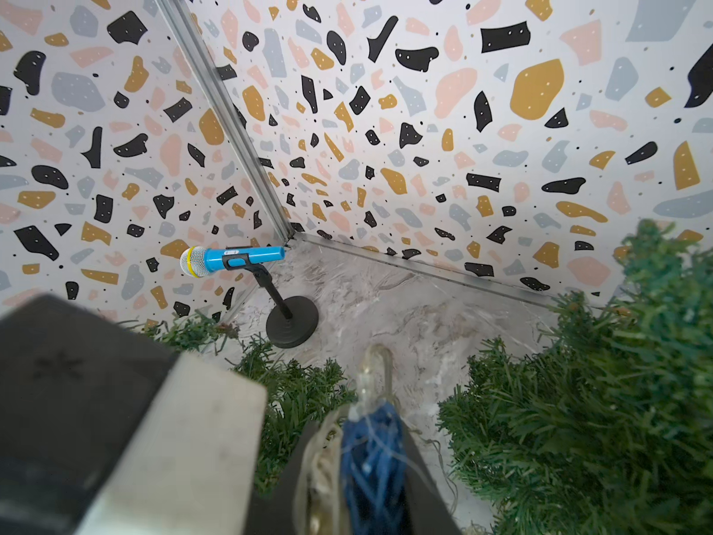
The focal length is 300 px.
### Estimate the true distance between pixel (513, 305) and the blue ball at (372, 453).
Approx. 55.1 cm.

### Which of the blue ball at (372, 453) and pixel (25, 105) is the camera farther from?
Pixel (25, 105).

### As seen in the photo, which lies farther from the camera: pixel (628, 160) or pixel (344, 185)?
Pixel (344, 185).

